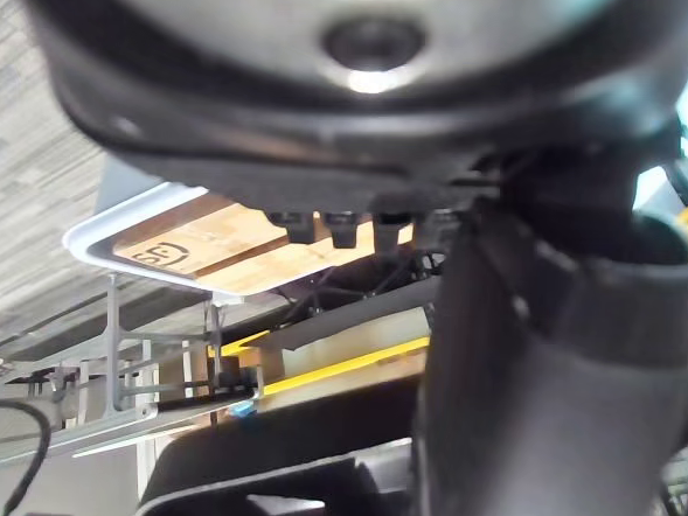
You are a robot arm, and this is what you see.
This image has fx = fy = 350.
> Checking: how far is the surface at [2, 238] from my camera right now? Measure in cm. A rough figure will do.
156
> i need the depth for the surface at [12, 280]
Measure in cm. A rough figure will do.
196
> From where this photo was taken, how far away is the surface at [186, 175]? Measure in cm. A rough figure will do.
6
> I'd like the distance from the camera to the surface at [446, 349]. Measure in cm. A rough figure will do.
6
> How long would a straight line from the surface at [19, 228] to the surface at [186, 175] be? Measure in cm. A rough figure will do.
195
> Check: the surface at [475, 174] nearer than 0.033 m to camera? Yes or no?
no
